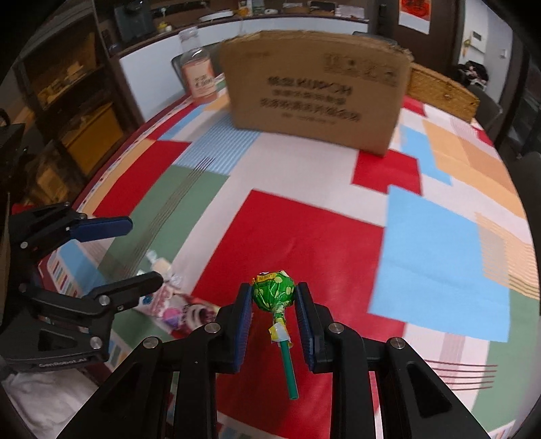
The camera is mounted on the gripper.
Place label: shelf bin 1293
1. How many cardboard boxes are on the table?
Just one
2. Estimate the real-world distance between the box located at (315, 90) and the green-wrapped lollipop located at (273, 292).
22.6 centimeters.
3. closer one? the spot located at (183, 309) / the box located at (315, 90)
The spot located at (183, 309).
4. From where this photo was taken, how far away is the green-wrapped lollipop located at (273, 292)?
10.3 centimeters.
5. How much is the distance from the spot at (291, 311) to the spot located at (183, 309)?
9.1 centimeters.
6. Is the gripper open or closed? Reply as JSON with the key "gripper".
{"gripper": "open"}
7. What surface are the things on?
They are on a table covered with a colourful patchwork of rectangles.
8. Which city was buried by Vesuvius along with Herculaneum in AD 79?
Pompeii was buried by the eruption of Vesuvius in AD 79.
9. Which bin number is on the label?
The label gives bin number 1293.
